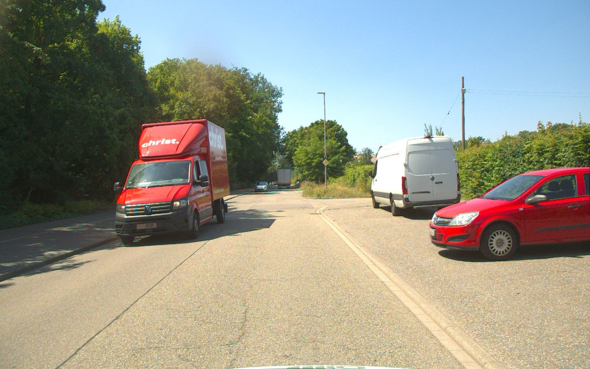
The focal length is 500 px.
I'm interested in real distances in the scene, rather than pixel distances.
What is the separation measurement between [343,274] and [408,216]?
9.67 m

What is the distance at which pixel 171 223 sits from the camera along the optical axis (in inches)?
502

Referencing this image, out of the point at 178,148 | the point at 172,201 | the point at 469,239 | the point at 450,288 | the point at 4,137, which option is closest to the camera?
the point at 450,288

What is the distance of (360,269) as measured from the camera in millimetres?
8397

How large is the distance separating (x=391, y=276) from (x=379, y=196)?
44.7ft

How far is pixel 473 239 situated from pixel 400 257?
55.1 inches

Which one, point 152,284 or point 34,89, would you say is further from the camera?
point 34,89

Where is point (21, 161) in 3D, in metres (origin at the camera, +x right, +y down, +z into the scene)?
(-11.01, -0.74, 19.65)

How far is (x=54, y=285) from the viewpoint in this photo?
782 centimetres

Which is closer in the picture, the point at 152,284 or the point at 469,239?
the point at 152,284

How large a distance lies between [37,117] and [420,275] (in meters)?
20.7

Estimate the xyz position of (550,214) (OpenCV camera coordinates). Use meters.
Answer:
(4.34, 0.55, 8.58)

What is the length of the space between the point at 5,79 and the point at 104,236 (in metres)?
6.32

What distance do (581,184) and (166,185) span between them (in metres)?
9.86

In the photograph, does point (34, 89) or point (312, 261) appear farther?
point (34, 89)

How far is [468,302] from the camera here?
604cm

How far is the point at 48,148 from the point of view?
2206 cm

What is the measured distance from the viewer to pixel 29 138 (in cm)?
2343

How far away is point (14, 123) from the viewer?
67.3 feet

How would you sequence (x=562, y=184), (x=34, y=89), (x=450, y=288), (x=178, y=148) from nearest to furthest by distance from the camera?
1. (x=450, y=288)
2. (x=562, y=184)
3. (x=178, y=148)
4. (x=34, y=89)

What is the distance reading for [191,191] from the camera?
43.8 ft

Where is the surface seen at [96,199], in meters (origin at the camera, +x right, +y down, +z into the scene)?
(-11.89, 1.01, 29.08)

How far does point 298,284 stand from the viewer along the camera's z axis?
23.6 ft
